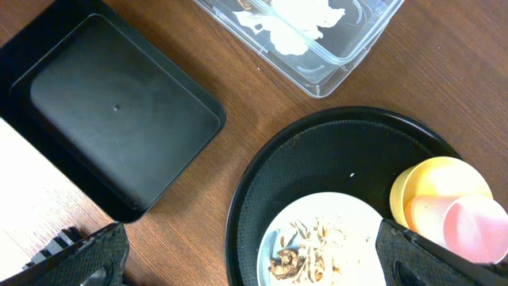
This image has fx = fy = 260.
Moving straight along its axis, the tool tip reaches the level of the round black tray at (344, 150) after 10 inches.
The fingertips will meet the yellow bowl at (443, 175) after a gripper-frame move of 10 inches right, 5 inches down and 8 inches forward.
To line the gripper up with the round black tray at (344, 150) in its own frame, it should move 5 inches right and 4 inches down.
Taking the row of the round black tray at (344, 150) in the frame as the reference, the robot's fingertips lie below it.
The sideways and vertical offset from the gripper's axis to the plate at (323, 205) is 4 inches right and 6 inches down.
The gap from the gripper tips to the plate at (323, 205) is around 11 inches.
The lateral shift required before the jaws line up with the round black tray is 5 inches right.
